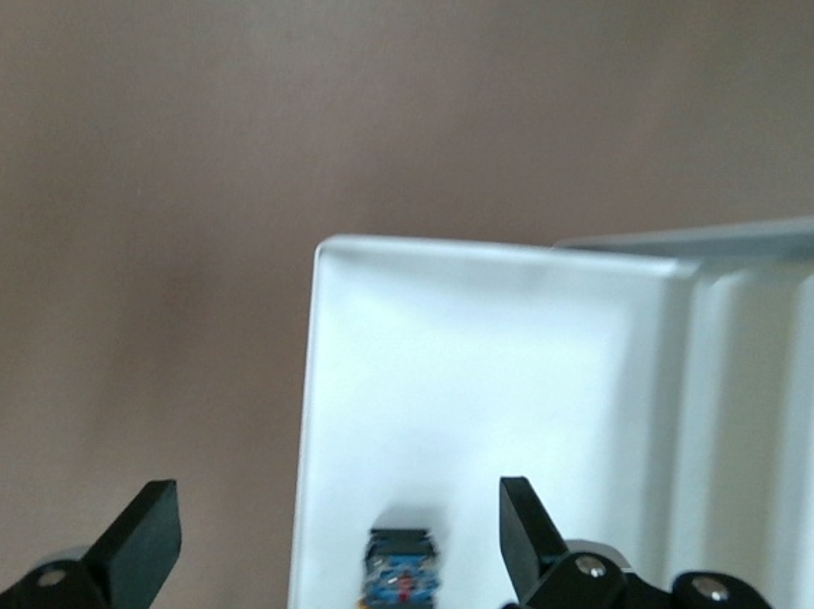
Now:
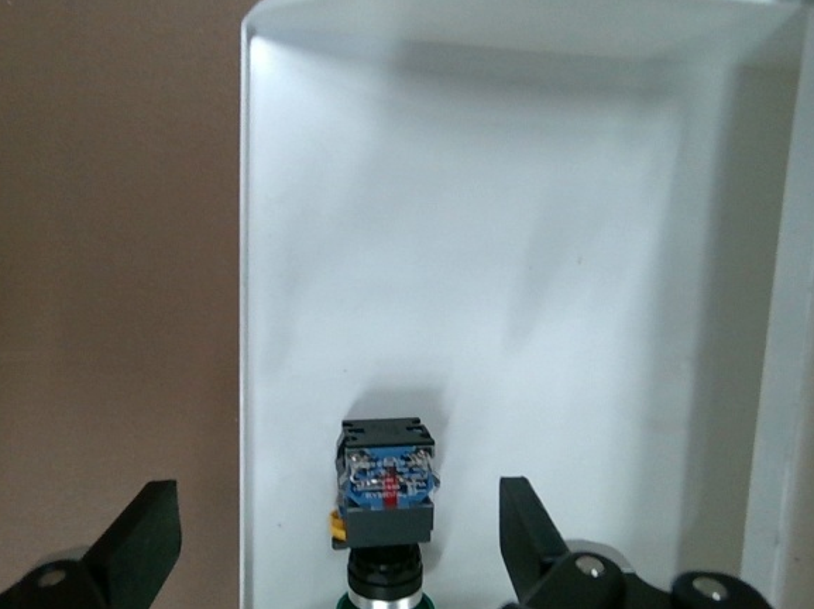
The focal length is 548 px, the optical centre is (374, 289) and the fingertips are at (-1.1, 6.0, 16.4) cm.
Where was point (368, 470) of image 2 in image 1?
[389, 572]
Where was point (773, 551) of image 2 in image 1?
out of view
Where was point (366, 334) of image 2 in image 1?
[391, 464]
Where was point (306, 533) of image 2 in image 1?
out of view
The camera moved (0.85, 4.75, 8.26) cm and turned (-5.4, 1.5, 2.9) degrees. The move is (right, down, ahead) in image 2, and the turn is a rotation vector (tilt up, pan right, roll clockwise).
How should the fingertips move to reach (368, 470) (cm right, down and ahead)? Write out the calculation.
In image 1: (389, 572)
Lens distortion: small
Without the rotation = (389, 572) rotated by (5.4, -1.5, -2.9) degrees = (387, 509)
Disparity in y = 509 − 470 = 39 px
Pixels from centre = 509 − 289 = 220 px
Depth = (focal length × move down − pixels from centre × move ahead) / disparity = (548 × 4.75 − 220 × 8.26) / 39 = (2603 − 1817.2) / 39 = 785.8 / 39 = 20.1 cm
Right of the camera = (x − centre x) × depth / focal length = (368 − 374) × 20.1 / 548 = -0.2 cm
Down from the camera = (y − centre y) × depth / focal length = (470 − 289) × 20.1 / 548 = 6.6 cm
From the fingertips = (right, down, depth) − fingertips = (-0.2, 6.6, 20.1) − (-1.1, 6.0, 16.4) = (0.9, 0.6, 3.7) cm
If I closed now, would that point be between the fingertips? no
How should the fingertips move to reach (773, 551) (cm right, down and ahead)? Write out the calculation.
In image 1: out of view, so can't triangulate
Depth ≈ 19.2 cm
Right of the camera ≈ 14.2 cm
Down from the camera ≈ 9.3 cm
From the fingertips = (right, down, depth) − fingertips = (14.2, 9.3, 19.2) − (-1.1, 6.0, 16.4) = (15.3, 3.3, 2.8) cm
If I closed now, would that point be between the fingertips? no
